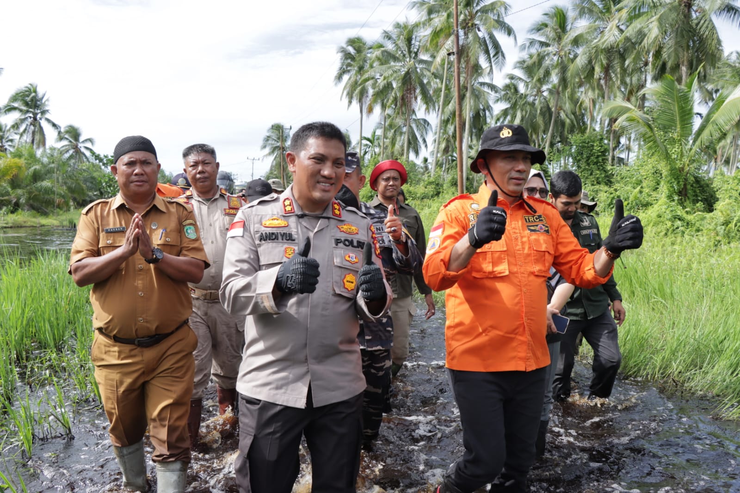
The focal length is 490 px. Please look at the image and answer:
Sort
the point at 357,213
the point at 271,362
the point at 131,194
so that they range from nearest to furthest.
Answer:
the point at 271,362 → the point at 357,213 → the point at 131,194

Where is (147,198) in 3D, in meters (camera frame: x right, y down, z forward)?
(-1.34, -0.29, 2.98)

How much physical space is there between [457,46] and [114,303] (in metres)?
15.8

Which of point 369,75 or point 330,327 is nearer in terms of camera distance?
point 330,327

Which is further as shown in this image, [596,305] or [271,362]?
[596,305]

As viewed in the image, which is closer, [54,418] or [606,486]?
[606,486]

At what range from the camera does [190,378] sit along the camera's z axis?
291cm

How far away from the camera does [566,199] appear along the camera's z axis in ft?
13.5

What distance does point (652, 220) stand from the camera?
13680mm

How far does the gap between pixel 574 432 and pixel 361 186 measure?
2.78 meters

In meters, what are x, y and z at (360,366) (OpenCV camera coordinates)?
(-0.04, 0.54, 2.24)

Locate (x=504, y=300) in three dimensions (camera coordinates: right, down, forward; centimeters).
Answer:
(67, 27, 248)

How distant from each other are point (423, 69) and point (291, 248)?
35826 millimetres

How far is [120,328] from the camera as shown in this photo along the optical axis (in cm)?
272

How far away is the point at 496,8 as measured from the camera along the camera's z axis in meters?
26.6

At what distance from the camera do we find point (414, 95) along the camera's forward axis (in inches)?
1422

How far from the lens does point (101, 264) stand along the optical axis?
8.58 feet

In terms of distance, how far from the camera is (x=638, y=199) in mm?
16234

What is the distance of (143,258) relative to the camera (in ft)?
9.20

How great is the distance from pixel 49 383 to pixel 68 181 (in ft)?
133

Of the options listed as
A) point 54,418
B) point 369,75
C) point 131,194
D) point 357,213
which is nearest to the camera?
point 357,213

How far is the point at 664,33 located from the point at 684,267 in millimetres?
19545

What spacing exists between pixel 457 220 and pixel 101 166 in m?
65.6
